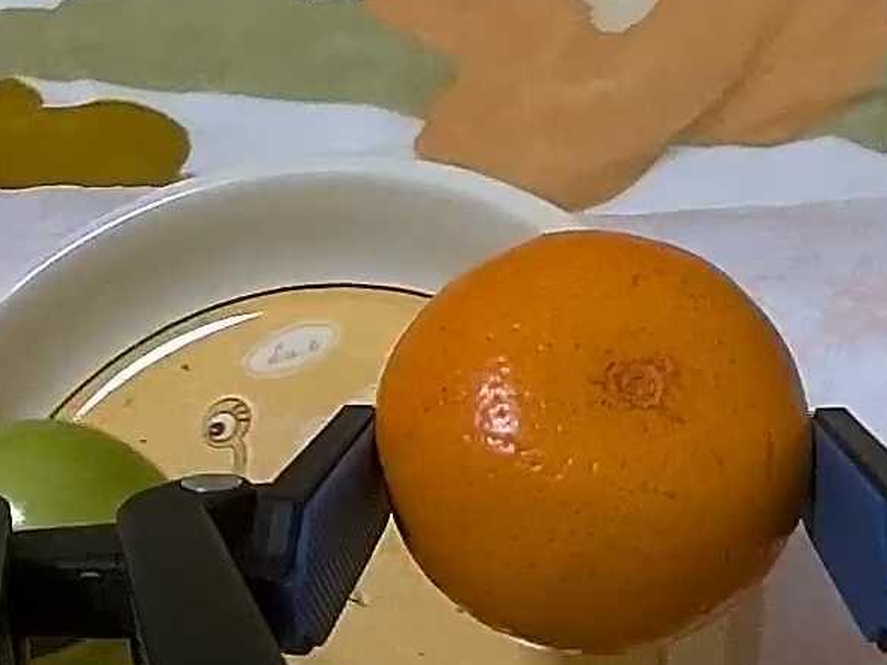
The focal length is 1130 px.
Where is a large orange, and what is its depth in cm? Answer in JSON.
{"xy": [590, 422], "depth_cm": 11.9}
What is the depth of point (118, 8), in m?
0.653
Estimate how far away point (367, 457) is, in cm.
13.1
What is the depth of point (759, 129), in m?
0.530
